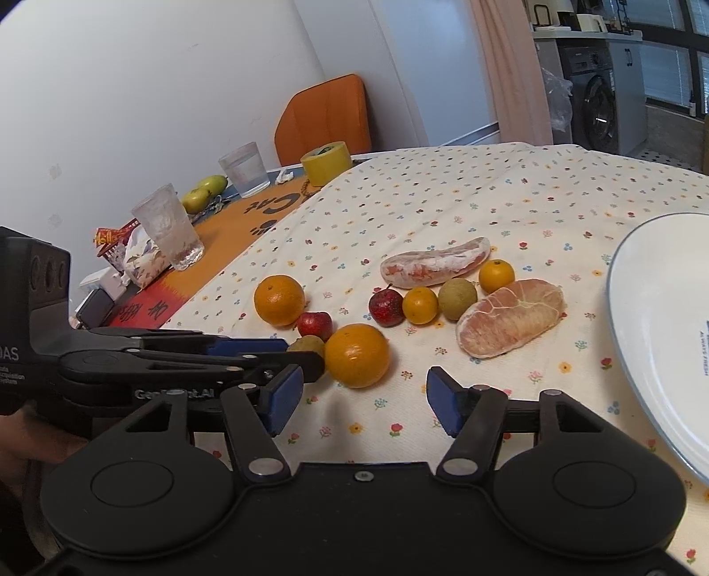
The range from the camera to the surface at <530, 140> is 98.5 centimetres.
The range from the camera to the surface at <549, 156> is 33.5 centimetres.
The range from the camera to the surface at <546, 302> is 17.8 centimetres.
The range from the camera to the surface at <409, 258> is 24.7 centimetres.
The range from the camera to the surface at <309, 252> is 34.3 centimetres.
